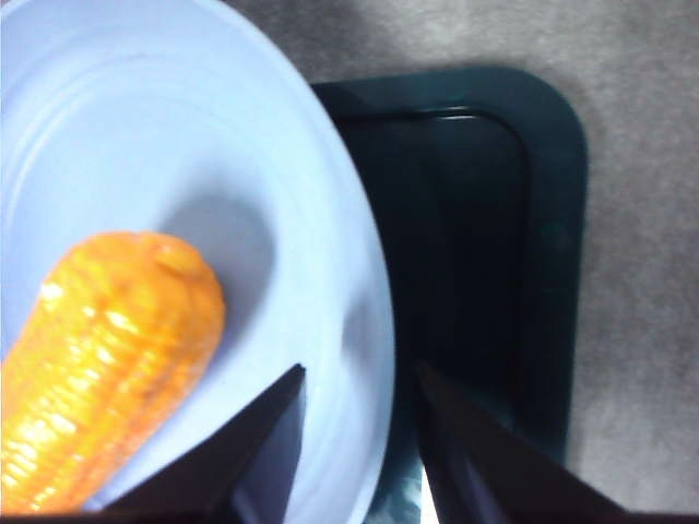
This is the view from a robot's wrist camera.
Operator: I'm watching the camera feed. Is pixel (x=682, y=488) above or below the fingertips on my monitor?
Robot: below
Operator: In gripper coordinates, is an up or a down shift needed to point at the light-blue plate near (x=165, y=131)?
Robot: up
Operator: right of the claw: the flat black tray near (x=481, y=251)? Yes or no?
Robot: yes
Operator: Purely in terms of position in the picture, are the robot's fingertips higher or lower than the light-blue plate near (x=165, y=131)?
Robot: lower
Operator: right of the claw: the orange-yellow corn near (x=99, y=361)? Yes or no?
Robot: no
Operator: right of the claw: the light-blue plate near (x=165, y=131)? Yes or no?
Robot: no
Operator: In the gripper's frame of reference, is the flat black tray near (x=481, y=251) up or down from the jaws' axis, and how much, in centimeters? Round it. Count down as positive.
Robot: -3
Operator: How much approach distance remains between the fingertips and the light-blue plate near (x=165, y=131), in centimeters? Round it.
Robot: 7
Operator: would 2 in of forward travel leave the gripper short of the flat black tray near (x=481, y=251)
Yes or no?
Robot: no
